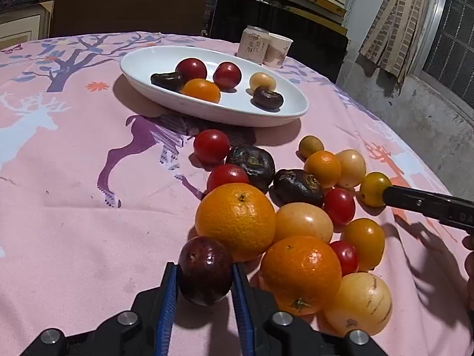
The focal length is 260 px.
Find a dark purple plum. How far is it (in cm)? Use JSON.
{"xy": [205, 276], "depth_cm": 10.6}
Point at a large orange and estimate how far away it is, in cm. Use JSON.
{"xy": [235, 221], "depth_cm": 13.0}
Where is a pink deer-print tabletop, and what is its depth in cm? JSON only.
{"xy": [42, 225], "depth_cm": 13.7}
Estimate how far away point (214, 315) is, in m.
0.126
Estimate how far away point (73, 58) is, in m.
0.354
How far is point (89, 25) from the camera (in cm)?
96.3
